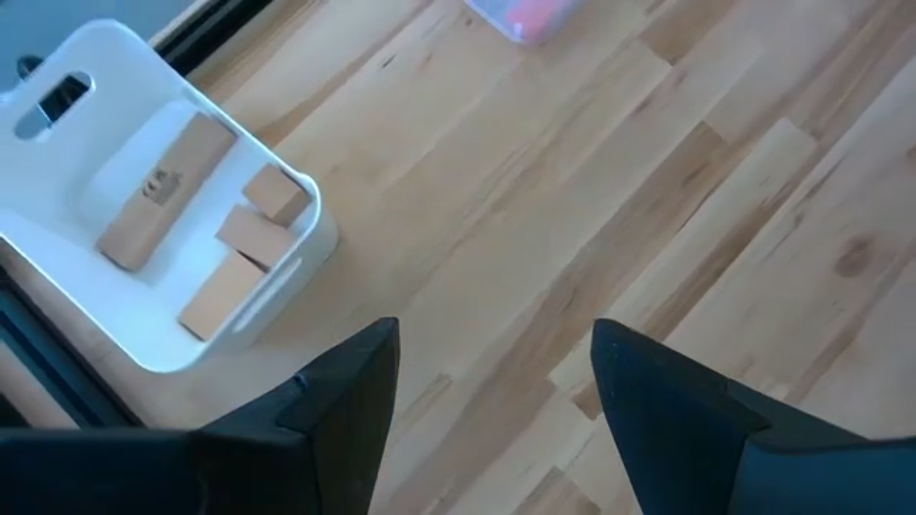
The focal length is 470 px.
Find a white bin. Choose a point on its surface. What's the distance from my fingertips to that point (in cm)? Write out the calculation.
Where the fingertips would meet: at (504, 343), depth ≈ 11.0 cm
White bin: at (118, 140), depth ≈ 34.5 cm
Forward = object depth - fingertip depth = 34.5 - 11.0 = 23.5 cm
Right of the fingertips ≈ -26.8 cm
Down from the fingertips ≈ -11.0 cm
Distance = √(forward² + right² + down²) = √(23.5² + (-26.8)² + (-11.0)²) = 37.3 cm
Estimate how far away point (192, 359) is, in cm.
25.0
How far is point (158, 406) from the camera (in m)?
0.32
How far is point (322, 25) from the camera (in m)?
0.37
